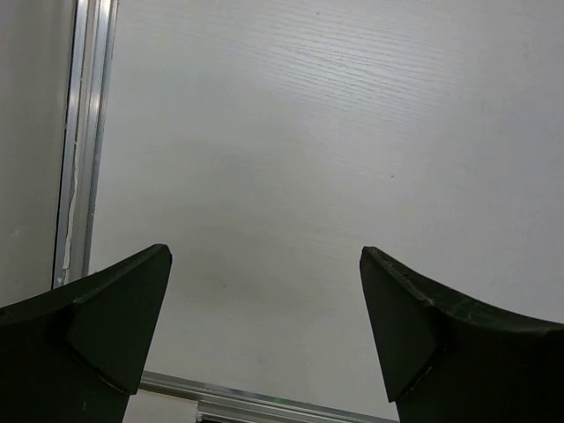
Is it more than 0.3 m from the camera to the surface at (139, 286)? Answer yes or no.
No.

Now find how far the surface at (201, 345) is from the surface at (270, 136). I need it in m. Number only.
0.257

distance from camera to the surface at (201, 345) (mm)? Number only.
411

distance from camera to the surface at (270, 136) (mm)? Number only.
353

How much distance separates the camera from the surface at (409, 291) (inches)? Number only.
3.7

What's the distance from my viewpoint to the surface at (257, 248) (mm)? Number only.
382

